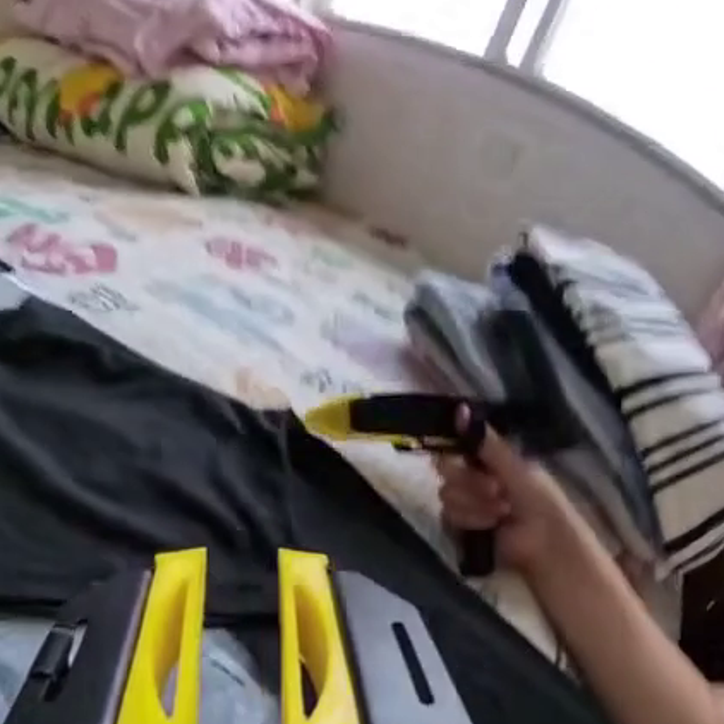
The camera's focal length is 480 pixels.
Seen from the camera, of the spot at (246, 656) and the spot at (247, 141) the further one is the spot at (247, 141).
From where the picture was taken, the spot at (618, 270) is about 0.77 meters away.
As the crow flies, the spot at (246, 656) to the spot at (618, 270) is 0.80 meters.
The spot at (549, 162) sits 1.50 meters from the camera.
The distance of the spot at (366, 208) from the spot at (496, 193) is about 0.46 meters.
